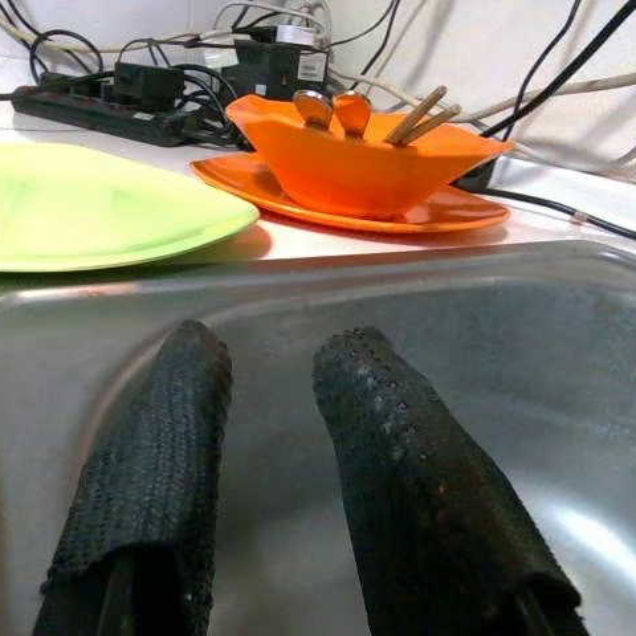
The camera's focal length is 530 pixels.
Determine the physical width of the utensil @ (x=351, y=106).
=> 19 millimeters
How long is the utensil @ (x=351, y=106) in actual size?
=> 26 millimeters
Which one is more distant from the lens: the orange plate @ (x=243, y=175) or the orange bowl?
=> the orange plate
how far is the utensil @ (x=351, y=106) from the orange bowl @ (x=334, y=186) in real life
=> 57 millimeters
